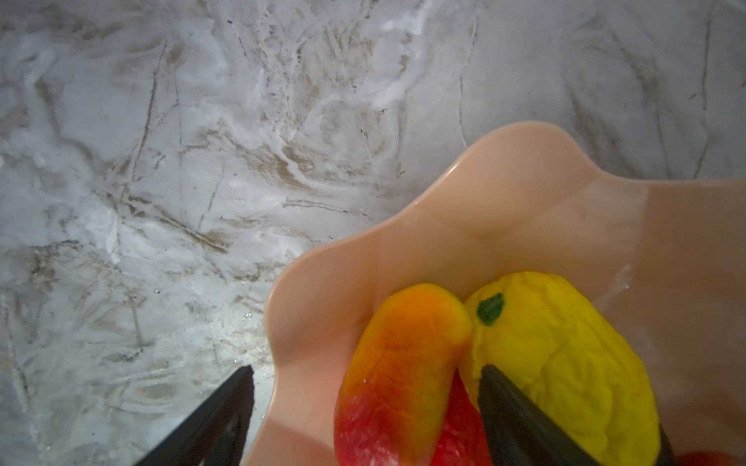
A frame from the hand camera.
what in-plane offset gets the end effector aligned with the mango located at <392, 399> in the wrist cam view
0.010 meters to the right; 0.004 meters down
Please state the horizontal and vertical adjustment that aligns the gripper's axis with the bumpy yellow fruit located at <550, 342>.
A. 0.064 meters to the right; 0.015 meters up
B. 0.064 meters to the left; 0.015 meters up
A
